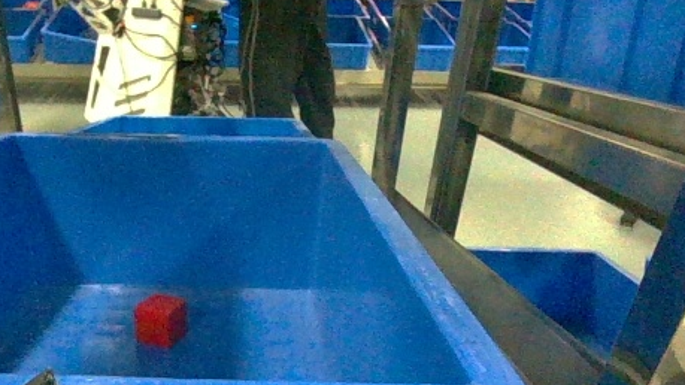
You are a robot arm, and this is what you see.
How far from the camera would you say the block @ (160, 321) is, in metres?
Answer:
I'd say 0.538 metres.
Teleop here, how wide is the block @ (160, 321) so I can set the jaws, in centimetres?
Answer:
About 4.6 centimetres, judging by the image.
